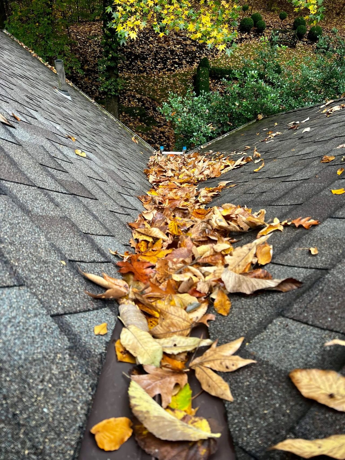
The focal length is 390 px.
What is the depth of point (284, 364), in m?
0.628
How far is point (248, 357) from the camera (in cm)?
66.5
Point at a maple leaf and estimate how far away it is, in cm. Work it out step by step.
Pixel: (160, 382)
Edge pixels: (131, 377), (184, 385)
Apparent span = sqrt((184 - 131)^2 + (385 - 377)^2) = 54 px
Real span ≈ 9.1 cm
Depth = focal length * real span / apparent span = 390 * 9.1 / 54 = 65.7 cm
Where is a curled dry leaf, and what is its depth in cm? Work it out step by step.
Pixel: (162, 419)
Edge pixels: (128, 393), (216, 437)
Apparent span = sqrt((216 - 128)^2 + (437 - 393)^2) = 98 px
Real span ≈ 14.7 cm
Depth = focal length * real span / apparent span = 390 * 14.7 / 98 = 58.5 cm
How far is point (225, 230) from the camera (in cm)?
114.7
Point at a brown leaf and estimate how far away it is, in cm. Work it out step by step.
Pixel: (255, 283)
Edge pixels: (221, 278), (300, 285)
Apparent span = sqrt((300 - 221)^2 + (285 - 278)^2) = 79 px
Real span ≈ 16.4 cm
Depth = focal length * real span / apparent span = 390 * 16.4 / 79 = 81.0 cm
